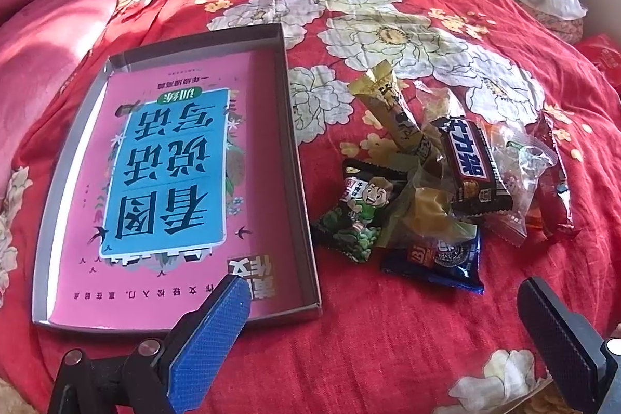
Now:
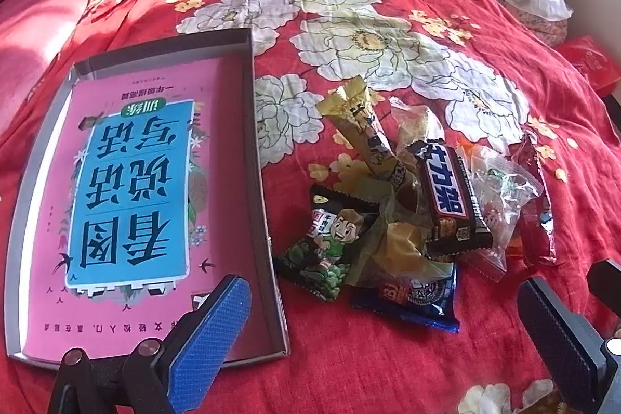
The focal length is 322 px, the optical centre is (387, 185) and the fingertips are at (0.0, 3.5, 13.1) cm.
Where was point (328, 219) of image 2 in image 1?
[360, 185]
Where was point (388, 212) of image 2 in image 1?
[415, 181]
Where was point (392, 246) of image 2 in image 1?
[420, 207]
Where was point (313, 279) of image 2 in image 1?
[346, 241]
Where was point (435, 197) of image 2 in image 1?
[459, 162]
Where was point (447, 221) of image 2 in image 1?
[470, 183]
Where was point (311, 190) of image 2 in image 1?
[343, 164]
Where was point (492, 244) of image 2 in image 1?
[512, 208]
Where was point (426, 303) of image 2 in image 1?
[452, 265]
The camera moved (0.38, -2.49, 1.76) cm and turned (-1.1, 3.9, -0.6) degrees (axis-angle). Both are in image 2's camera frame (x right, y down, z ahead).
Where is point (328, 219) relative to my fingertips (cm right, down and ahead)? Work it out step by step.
In image 1: (360, 185)
Lens distortion: small
Without the rotation = (360, 185) rotated by (1.1, -3.9, 0.6) degrees = (338, 178)
Disparity in y = 178 - 219 = -41 px
Pixels from centre = 178 - 185 = -7 px
Depth = (focal length * move down - pixels from centre * move ahead) / disparity = (322 * (-2.49) - (-7) * 1.76) / (-41) = (-801.78 - (-12.32)) / (-41) = -789.46 / (-41) = 19.3 cm
Right of the camera = (x - centre x) * depth / focal length = (328 - 387) * 19.3 / 322 = -3.5 cm
Down from the camera = (y - centre y) * depth / focal length = (219 - 185) * 19.3 / 322 = 2.0 cm
Offset = (right, down, depth) - fingertips = (-3.5, 2.0, 19.3) - (0.0, 3.5, 13.1) = (-3.5, -1.5, 6.2) cm
Is that point where the fingertips would close? no
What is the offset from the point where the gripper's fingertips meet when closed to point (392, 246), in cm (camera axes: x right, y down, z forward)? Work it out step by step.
In image 1: (420, 207)
Lens distortion: small
Without the rotation = (420, 207) rotated by (1.1, -3.9, 0.6) degrees = (398, 201)
Disparity in y = 201 - 246 = -45 px
Pixels from centre = 201 - 185 = 16 px
Depth = (focal length * move down - pixels from centre * move ahead) / disparity = (322 * (-2.49) - 16 * 1.76) / (-45) = (-801.78 - 28.16) / (-45) = -829.94 / (-45) = 18.4 cm
Right of the camera = (x - centre x) * depth / focal length = (392 - 387) * 18.4 / 322 = 0.3 cm
Down from the camera = (y - centre y) * depth / focal length = (246 - 185) * 18.4 / 322 = 3.5 cm
Offset = (right, down, depth) - fingertips = (0.3, 3.5, 18.4) - (0.0, 3.5, 13.1) = (0.3, 0.0, 5.3) cm
Is that point where the fingertips would close? no
